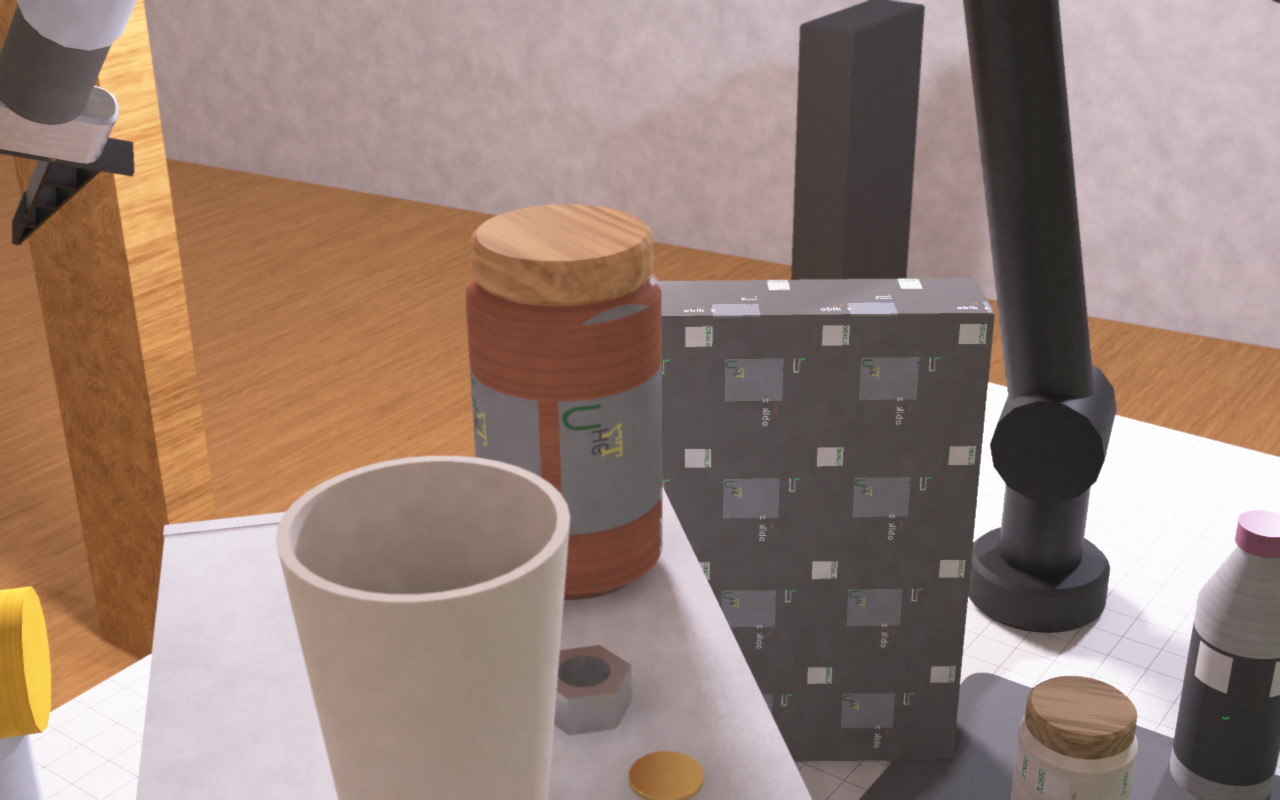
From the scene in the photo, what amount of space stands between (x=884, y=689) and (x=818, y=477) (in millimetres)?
148

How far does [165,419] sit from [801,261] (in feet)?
4.20

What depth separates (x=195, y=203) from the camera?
4.59 m

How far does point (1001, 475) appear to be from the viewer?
1.04m

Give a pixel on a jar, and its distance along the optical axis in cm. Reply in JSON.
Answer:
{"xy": [574, 376], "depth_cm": 50.3}

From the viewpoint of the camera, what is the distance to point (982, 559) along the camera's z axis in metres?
1.10

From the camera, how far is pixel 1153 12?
3427 millimetres

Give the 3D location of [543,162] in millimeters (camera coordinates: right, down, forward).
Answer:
(-264, -650, 4331)

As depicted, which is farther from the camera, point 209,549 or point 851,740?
point 851,740

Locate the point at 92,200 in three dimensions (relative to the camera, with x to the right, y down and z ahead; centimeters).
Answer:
(-74.0, -27.0, 214.0)

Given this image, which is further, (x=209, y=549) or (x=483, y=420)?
(x=209, y=549)

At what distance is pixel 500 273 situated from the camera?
0.50 metres

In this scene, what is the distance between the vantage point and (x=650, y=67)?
406.1 cm

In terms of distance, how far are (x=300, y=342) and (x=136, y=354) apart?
57.33 inches

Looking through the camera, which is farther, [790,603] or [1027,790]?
[790,603]

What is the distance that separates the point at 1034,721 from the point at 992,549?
1.009 feet

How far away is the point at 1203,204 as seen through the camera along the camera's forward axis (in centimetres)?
353.4

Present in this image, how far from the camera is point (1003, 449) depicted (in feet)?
3.40
